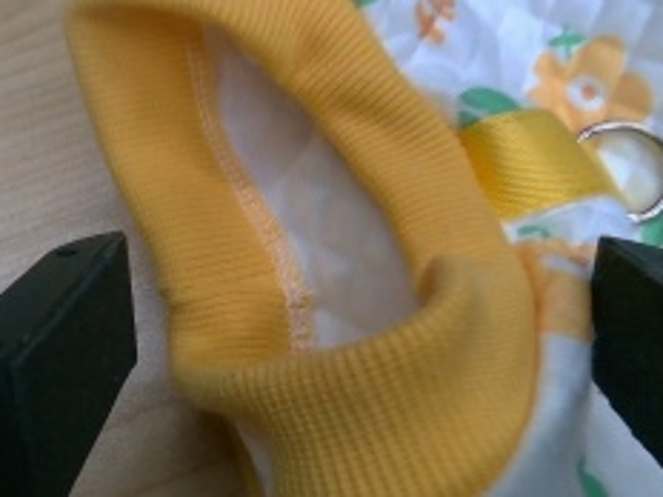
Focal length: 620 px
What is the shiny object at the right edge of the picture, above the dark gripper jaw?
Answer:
It is a silver-coloured metal ring.
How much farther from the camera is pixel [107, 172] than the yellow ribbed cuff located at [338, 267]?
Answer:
21 millimeters
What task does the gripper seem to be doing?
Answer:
Handling a small garment
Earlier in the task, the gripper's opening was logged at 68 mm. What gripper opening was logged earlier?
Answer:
The gripper opening was logged at 68 mm.
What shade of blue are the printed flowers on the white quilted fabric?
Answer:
They aren't blue; they're orange.
